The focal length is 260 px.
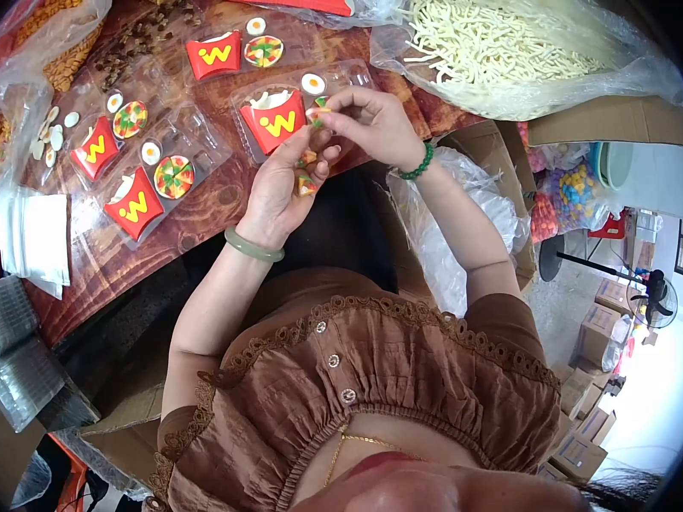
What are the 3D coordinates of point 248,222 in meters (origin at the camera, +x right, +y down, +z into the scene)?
(-0.095, -0.035, 0.255)

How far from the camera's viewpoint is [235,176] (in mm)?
319

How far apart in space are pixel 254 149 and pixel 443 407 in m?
0.343

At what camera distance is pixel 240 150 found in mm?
309

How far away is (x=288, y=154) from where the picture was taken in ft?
0.826

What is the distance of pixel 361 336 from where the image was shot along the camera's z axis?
0.712 ft

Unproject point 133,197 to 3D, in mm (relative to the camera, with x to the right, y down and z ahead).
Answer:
(-267, -79, 252)

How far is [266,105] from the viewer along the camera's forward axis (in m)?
0.300

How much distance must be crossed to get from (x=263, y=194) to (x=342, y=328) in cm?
15.0

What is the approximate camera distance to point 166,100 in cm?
25.5

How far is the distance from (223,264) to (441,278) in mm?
500

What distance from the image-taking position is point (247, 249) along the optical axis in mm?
267

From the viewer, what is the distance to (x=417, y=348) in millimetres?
213

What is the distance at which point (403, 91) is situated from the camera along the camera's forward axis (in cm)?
35.1

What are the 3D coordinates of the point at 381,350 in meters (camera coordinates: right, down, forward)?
(0.035, 0.080, 0.210)
